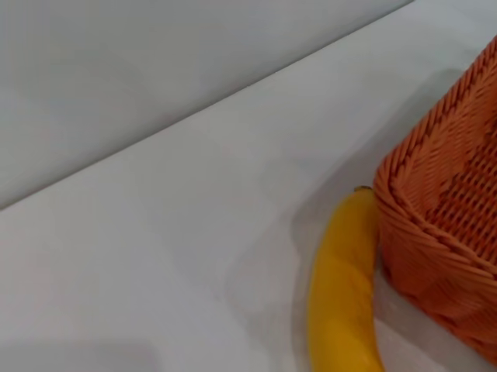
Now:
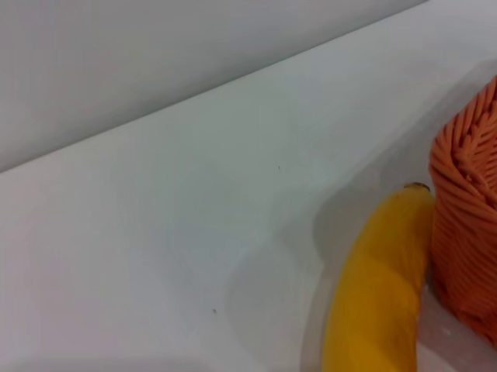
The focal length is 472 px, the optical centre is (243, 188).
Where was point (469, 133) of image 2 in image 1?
[403, 163]
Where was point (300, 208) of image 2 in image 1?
[280, 211]
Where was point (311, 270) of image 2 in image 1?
[290, 262]
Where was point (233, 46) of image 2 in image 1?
[221, 70]
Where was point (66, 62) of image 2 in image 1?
[86, 100]
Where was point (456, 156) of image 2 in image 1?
[391, 184]
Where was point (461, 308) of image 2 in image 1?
[402, 289]
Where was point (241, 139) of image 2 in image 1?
[231, 153]
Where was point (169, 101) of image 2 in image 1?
[168, 119]
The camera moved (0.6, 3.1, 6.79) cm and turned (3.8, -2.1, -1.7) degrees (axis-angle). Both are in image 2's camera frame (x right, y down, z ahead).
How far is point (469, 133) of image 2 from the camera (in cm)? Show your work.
Same point in image 1: (403, 163)
Lens distortion: small
With the camera's turn undone = (403, 163) rotated by (-3.8, 2.1, 1.7) degrees = (423, 199)
Parallax in y = 199 - 133 = 66 px
Pixels from centre = 199 - 188 = 11 px
Depth = (focal length · move down - pixels from centre · move ahead) / parallax = (472 · 3.1 - 11 · 6.79) / 66 = (1463.2 - 74.69) / 66 = 1388.51 / 66 = 21.0 cm
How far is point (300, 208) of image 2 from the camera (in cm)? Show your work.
Same point in image 1: (280, 211)
Lens distortion: small
With the camera's turn undone = (280, 211) rotated by (-3.8, 2.1, 1.7) degrees = (297, 244)
Parallax in y = 244 - 208 = 36 px
Pixels from centre = 244 - 188 = 56 px
Depth = (focal length · move down - pixels from centre · move ahead) / parallax = (472 · 3.1 - 56 · 6.79) / 36 = (1463.2 - 380.24) / 36 = 1082.96 / 36 = 30.1 cm
